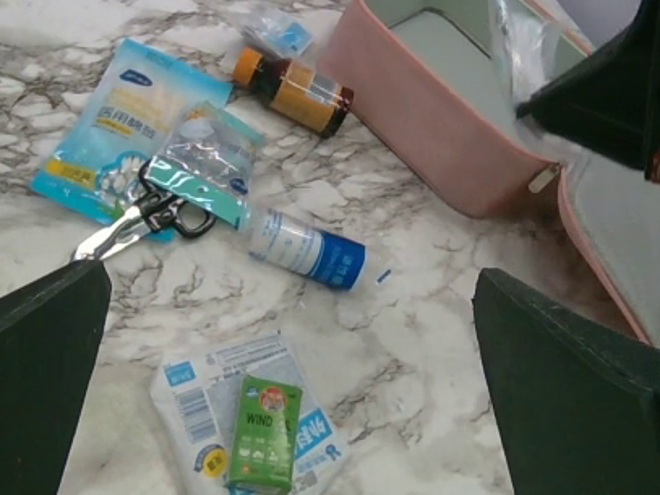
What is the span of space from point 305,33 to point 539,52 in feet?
0.925

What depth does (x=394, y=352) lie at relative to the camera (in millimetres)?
455

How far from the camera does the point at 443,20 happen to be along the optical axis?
0.732 m

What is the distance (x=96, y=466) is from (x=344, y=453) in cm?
13.8

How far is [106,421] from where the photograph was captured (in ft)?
1.141

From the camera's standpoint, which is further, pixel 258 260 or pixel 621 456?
pixel 258 260

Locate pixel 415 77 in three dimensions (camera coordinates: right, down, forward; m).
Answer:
(0.071, -0.140, 0.517)

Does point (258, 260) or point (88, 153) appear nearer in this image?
point (88, 153)

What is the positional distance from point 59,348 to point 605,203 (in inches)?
20.42

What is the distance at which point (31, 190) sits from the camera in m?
0.400

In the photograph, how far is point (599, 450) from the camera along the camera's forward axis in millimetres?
87

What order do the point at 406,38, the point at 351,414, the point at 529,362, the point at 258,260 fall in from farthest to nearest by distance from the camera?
the point at 406,38
the point at 258,260
the point at 351,414
the point at 529,362

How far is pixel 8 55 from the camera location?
1.472 ft

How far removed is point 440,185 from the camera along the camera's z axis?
1.838 feet

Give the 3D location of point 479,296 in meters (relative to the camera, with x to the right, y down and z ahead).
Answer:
(0.034, 0.011, 0.146)

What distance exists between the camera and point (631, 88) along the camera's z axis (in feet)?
1.030

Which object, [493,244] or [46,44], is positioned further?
[493,244]

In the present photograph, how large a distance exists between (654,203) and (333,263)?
0.363 meters

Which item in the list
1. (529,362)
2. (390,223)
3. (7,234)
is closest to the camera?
(529,362)

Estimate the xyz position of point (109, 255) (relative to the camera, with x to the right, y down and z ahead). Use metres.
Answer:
(-0.140, 0.005, 0.398)

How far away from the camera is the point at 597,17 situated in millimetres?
910

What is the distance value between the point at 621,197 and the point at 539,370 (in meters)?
0.522

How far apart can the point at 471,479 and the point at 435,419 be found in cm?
4.3
